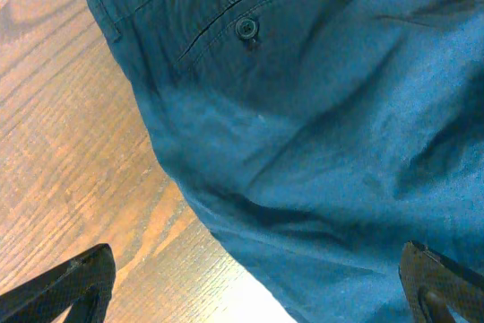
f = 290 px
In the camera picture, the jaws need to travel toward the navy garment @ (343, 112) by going up.
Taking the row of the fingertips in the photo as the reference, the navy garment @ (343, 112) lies above it.
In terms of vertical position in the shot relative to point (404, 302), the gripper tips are further up.
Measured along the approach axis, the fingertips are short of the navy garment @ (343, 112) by 11 cm.
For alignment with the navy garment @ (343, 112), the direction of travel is right.
